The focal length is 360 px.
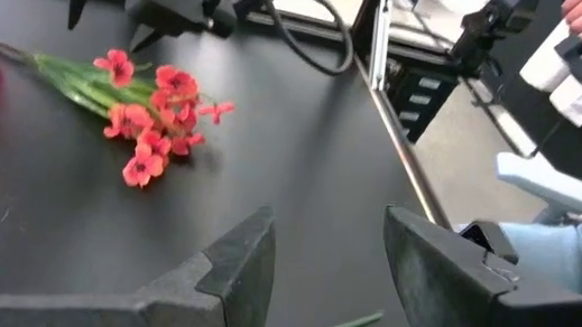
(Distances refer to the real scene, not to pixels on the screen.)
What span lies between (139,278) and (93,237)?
0.050 m

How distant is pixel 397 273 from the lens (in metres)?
0.094

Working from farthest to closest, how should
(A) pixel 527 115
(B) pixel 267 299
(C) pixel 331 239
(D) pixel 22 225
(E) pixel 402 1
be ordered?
(E) pixel 402 1 > (A) pixel 527 115 > (C) pixel 331 239 > (D) pixel 22 225 > (B) pixel 267 299

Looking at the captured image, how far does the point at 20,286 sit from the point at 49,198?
0.073 m

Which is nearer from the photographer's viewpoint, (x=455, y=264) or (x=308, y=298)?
(x=455, y=264)

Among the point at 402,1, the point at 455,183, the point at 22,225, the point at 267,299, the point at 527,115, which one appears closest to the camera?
the point at 267,299

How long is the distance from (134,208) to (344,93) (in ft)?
1.128

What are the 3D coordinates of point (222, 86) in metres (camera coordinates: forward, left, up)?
(0.463, 0.087, 0.098)

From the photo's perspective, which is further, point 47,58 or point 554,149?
point 554,149

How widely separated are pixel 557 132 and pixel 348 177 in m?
2.255

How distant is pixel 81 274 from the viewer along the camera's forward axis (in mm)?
261

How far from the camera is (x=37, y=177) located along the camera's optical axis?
30.4 centimetres

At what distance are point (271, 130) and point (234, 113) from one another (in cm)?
4.9

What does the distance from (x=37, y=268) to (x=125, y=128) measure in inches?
5.55

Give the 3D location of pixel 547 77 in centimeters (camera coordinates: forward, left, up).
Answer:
(207.1, -151.3, 50.6)

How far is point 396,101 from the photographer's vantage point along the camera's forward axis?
2.376ft

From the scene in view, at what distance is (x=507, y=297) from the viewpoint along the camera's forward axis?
5.6 cm

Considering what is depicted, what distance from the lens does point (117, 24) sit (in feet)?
1.614

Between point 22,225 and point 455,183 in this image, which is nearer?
point 22,225

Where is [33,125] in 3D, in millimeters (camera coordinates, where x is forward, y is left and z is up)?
(338, 238, 35)

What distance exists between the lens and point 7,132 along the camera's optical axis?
32.6 cm

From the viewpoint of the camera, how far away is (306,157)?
41.5cm

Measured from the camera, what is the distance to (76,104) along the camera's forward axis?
14.67 inches
